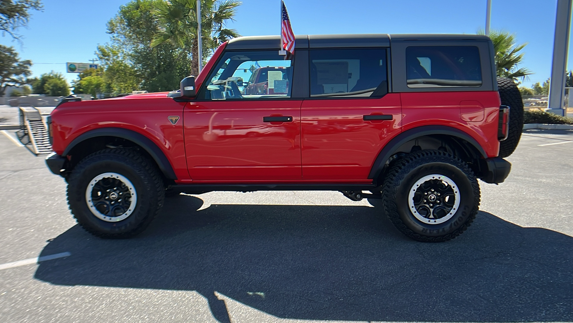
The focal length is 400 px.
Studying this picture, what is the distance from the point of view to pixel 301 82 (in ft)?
13.1

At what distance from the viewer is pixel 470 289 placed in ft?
9.93

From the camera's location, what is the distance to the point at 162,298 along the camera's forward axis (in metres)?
2.92

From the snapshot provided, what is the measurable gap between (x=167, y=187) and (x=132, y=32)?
35.4m

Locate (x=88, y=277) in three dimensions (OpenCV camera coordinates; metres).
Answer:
(-1.62, 0.94, 3.25)

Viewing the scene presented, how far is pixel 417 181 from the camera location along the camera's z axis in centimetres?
391

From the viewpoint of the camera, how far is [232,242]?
400 cm

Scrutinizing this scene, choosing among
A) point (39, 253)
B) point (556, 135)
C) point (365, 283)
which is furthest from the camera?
point (556, 135)

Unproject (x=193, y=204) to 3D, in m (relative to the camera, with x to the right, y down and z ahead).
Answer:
(-1.27, 0.59, 5.44)

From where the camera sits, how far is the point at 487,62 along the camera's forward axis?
394 cm

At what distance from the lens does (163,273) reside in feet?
10.9

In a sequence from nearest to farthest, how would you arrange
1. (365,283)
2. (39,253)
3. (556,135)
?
(365,283)
(39,253)
(556,135)

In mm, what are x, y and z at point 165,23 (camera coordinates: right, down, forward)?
(-5310, -6049, 17484)

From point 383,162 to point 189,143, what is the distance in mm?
1945

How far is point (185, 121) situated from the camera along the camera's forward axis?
3.96 meters

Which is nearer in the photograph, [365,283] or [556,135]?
[365,283]

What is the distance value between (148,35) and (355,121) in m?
34.6

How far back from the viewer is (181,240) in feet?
13.4

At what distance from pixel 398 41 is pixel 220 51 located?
5.93 ft

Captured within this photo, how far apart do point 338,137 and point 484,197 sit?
3024mm

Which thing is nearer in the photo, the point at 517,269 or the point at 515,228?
the point at 517,269

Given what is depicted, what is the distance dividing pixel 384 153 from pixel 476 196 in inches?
39.1

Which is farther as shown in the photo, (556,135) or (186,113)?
(556,135)
